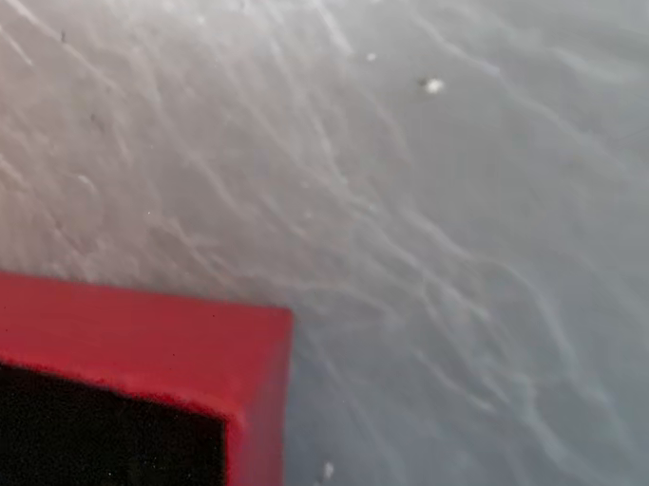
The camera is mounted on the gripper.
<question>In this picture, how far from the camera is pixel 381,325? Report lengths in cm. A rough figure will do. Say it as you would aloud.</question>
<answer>ten centimetres</answer>
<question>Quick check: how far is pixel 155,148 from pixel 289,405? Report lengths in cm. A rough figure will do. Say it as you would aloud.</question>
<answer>four centimetres</answer>
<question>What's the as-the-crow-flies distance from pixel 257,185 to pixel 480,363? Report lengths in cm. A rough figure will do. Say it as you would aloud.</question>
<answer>three centimetres</answer>
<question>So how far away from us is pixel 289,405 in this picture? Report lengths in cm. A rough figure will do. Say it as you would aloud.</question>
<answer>ten centimetres</answer>
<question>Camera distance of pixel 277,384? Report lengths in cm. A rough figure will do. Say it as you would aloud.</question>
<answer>nine centimetres</answer>
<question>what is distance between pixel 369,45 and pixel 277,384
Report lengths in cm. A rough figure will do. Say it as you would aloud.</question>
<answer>four centimetres</answer>
